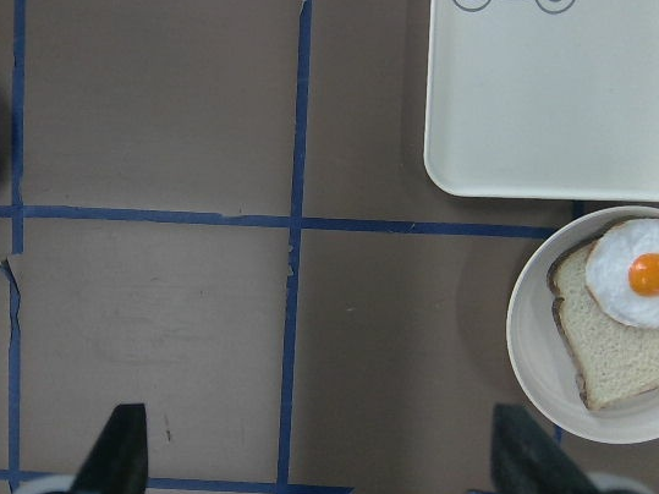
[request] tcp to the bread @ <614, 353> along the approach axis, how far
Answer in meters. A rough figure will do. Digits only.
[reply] 0.31
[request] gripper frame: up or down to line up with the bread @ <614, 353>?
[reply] down
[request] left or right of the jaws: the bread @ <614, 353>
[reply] right
